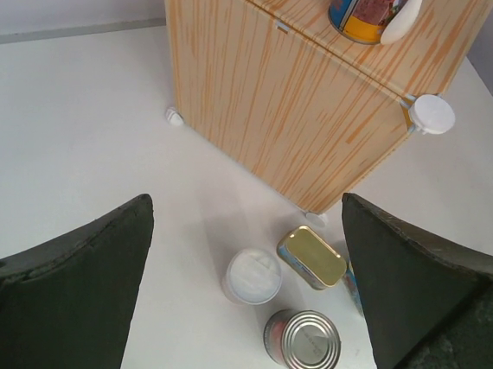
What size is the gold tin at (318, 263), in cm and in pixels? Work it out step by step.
Real size ≈ 9.8 cm
Edge pixels: (287, 234), (337, 281)
Size in pixels = sqrt((337 - 287)^2 + (281 - 234)^2) = 69 px
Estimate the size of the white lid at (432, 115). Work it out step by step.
Real size ≈ 3.5 cm
Edge pixels: (416, 99), (447, 130)
Size in pixels = sqrt((447 - 416)^2 + (130 - 99)^2) = 44 px
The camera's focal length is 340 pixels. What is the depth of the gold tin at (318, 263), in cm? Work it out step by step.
Distance from the camera = focal length * real size / size in pixels = 340 * 9.8 / 69 = 48.3 cm
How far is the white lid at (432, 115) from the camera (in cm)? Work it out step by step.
Distance from the camera = focal length * real size / size in pixels = 340 * 3.5 / 44 = 27.0 cm
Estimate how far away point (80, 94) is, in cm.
59.5
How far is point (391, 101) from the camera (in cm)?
29.6
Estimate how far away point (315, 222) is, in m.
0.56
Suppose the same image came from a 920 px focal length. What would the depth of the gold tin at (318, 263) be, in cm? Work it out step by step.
Distance from the camera = focal length * real size / size in pixels = 920 * 9.8 / 69 = 130.7 cm
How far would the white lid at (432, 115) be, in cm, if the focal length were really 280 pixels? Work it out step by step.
Distance from the camera = focal length * real size / size in pixels = 280 * 3.5 / 44 = 22.3 cm
